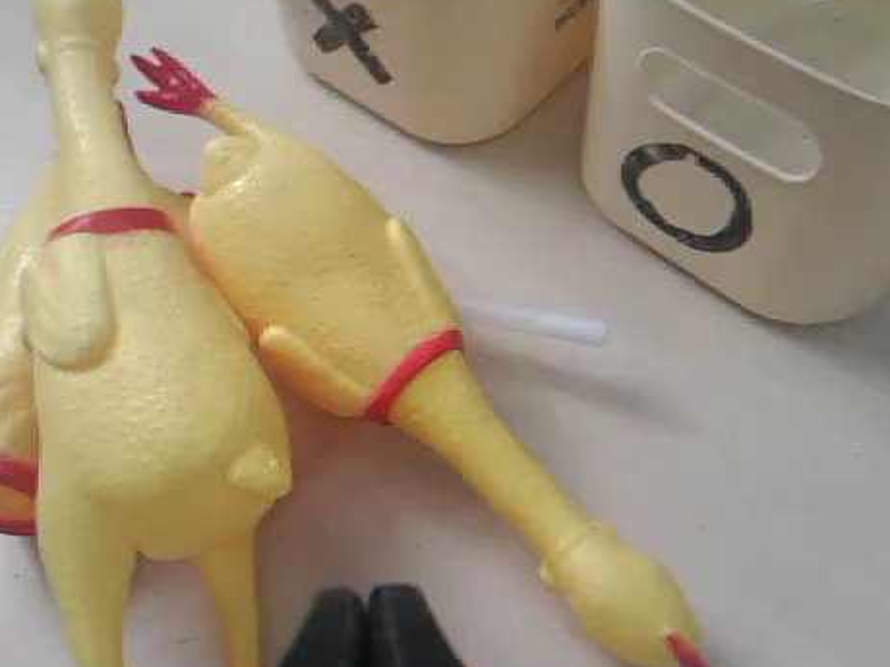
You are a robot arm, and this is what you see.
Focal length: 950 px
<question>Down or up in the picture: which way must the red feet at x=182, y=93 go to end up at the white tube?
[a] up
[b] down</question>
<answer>[b]</answer>
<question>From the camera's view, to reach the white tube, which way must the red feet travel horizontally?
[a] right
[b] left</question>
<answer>[a]</answer>
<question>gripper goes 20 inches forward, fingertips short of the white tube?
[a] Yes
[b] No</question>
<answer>[b]</answer>
